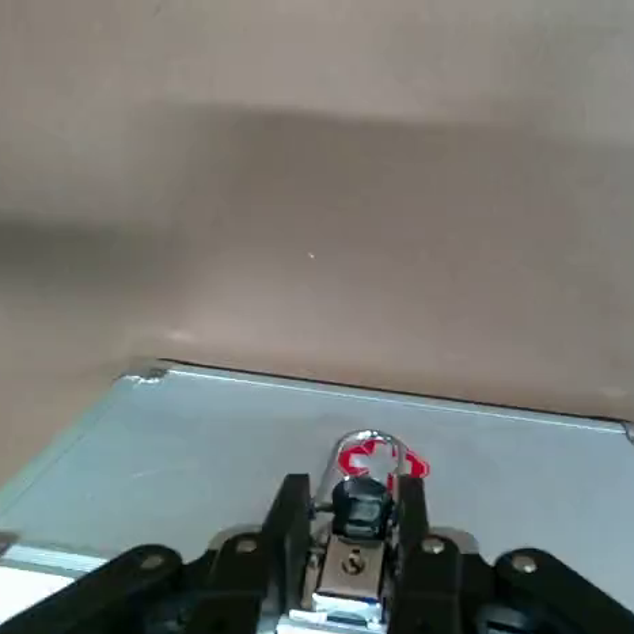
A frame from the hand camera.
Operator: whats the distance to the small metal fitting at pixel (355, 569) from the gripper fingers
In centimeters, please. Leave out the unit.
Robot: 2.3
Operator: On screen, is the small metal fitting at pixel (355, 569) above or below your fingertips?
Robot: below
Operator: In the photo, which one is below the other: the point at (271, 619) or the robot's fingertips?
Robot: the point at (271, 619)
